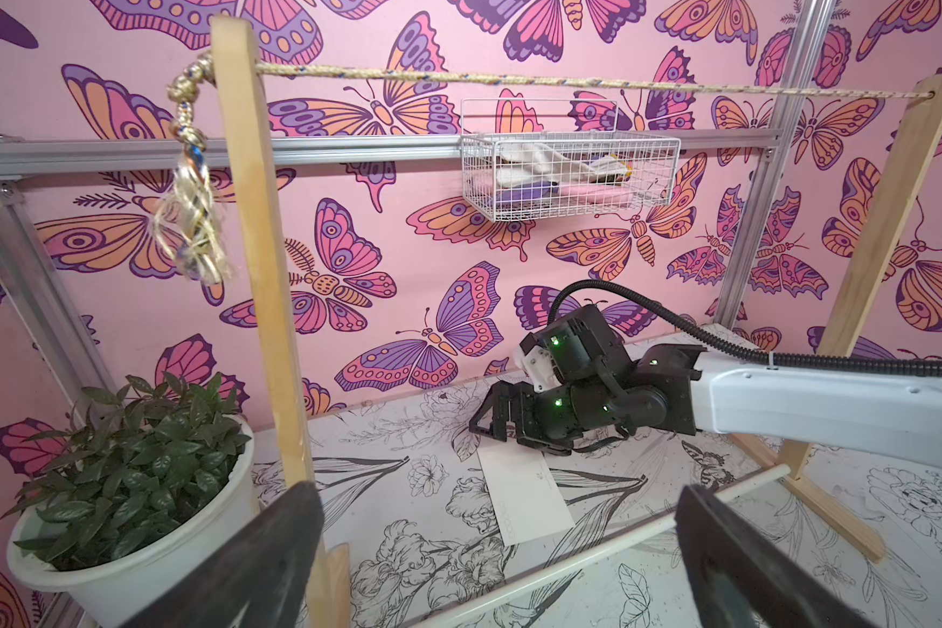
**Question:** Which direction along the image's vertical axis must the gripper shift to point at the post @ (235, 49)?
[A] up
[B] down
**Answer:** A

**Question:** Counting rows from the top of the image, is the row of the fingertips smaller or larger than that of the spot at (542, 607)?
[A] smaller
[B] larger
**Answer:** A

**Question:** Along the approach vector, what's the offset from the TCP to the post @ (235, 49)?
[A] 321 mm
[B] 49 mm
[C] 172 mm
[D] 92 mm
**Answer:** D

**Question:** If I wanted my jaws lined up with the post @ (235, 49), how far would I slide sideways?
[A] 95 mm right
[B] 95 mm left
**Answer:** B

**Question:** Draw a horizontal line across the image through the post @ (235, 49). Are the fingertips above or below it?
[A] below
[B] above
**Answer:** A

